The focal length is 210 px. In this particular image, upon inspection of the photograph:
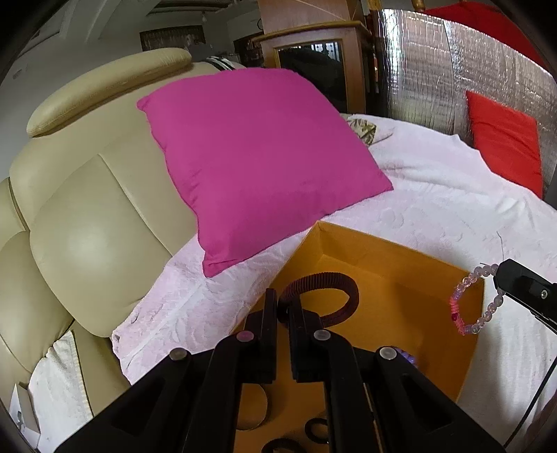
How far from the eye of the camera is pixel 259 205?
28.0 centimetres

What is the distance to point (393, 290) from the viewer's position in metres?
0.22

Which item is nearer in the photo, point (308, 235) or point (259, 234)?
point (308, 235)

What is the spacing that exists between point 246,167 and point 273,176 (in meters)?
0.04

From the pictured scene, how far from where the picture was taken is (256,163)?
0.28 meters

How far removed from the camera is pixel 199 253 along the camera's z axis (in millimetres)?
336

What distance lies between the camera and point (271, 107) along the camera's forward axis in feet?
1.00

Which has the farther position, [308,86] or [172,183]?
[308,86]

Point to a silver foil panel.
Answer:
(435, 66)

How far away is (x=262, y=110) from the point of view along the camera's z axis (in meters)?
0.30

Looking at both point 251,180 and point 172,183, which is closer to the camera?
point 251,180

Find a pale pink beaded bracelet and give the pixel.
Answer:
[470, 300]

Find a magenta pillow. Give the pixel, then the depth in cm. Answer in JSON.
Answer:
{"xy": [258, 160], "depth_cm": 28.1}

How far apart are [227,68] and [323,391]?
87.9cm

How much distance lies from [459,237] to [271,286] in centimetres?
32.1

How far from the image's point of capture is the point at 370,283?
0.773 feet

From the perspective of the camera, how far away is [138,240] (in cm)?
29.2

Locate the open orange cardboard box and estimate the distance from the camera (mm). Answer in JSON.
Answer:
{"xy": [390, 265], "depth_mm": 214}

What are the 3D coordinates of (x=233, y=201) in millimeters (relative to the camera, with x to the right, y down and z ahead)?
(-58, -49, 271)

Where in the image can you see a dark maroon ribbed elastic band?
[334,289]

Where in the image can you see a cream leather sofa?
[87,216]

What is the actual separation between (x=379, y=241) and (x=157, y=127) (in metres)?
0.36

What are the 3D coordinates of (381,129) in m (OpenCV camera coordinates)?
(0.272, -0.293, 0.465)
